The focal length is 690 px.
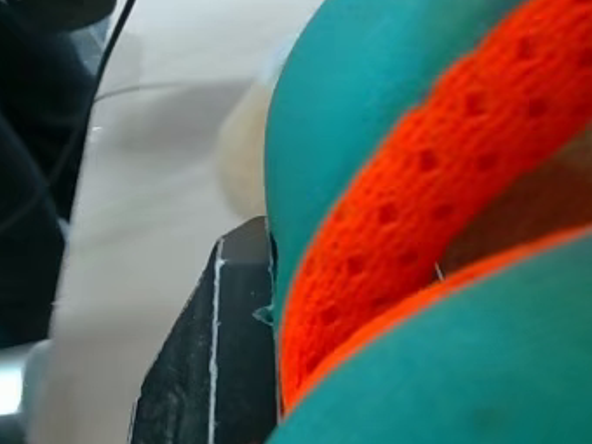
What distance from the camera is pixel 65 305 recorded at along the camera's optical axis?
342 mm

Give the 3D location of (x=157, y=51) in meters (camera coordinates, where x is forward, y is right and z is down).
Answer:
(0.500, -0.104, -0.128)

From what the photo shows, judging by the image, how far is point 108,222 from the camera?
371mm

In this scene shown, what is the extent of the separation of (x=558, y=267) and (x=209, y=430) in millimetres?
32

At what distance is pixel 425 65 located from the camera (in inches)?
2.42

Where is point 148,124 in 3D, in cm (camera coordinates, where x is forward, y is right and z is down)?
(42.8, -9.4, -6.2)

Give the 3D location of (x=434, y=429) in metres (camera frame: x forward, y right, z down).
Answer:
(0.055, 0.010, 0.016)

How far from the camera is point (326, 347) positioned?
0.06 meters

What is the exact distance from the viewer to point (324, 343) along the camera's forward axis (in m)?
0.06

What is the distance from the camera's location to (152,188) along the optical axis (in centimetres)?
38.2

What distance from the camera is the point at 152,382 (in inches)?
2.83

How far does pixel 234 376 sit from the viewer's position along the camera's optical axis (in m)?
0.06

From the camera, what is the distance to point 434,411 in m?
0.05

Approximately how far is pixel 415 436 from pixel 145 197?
1.107 ft
